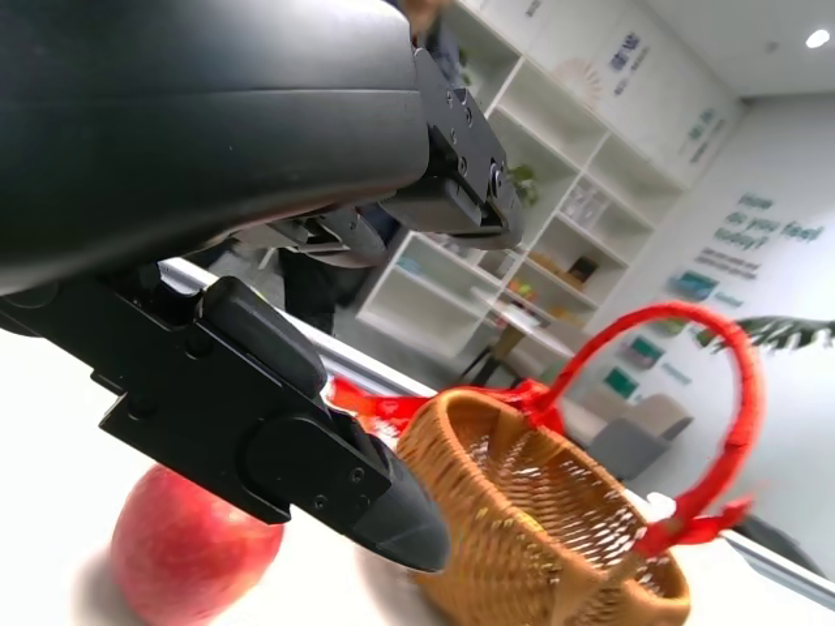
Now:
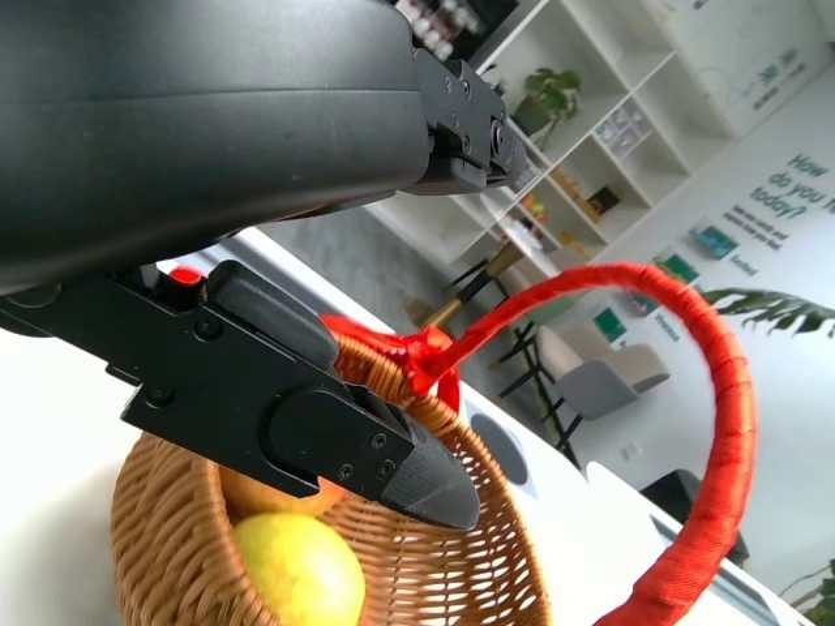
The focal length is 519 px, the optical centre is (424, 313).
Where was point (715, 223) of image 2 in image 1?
[690, 268]
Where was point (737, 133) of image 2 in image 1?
[685, 186]
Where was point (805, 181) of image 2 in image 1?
[759, 215]
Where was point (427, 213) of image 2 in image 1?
[421, 314]
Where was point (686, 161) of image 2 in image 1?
[647, 218]
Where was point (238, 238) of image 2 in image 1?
[342, 355]
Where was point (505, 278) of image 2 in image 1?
[512, 360]
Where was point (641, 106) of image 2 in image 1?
[593, 181]
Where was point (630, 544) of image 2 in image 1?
[709, 554]
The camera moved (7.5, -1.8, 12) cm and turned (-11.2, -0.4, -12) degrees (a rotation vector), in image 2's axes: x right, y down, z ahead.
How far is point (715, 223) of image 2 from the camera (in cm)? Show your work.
In image 1: (690, 268)
Lens distortion: small
Corrected for the turn = (690, 268) rotated by (11.2, 0.4, 12) degrees = (716, 223)
Shift in x = 716 - 715 = 1 px, too small to triangulate
Depth by eye ≈ 326.3 cm
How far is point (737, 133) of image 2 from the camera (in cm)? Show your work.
In image 1: (685, 186)
Lens distortion: small
Corrected for the turn = (685, 186) rotated by (11.2, 0.4, 12) degrees = (738, 135)
Shift in y = 135 - 133 = 2 px, too small to triangulate
Depth by eye ≈ 348.7 cm
